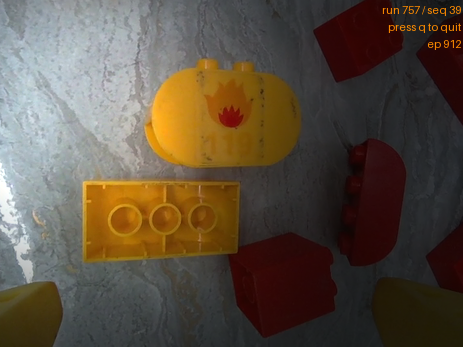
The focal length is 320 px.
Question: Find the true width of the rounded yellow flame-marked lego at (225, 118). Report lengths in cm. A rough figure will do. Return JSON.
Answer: {"estimate_cm": 4}

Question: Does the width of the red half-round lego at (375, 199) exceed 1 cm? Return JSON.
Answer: {"estimate": true}

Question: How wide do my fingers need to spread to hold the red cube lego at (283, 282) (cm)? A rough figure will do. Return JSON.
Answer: {"estimate_cm": 5}

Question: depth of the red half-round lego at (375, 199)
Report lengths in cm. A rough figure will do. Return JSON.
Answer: {"estimate_cm": 15}

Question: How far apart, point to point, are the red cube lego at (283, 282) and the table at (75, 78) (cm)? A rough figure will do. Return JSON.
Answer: {"estimate_cm": 13}

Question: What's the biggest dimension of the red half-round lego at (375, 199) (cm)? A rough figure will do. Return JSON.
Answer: {"estimate_cm": 6}

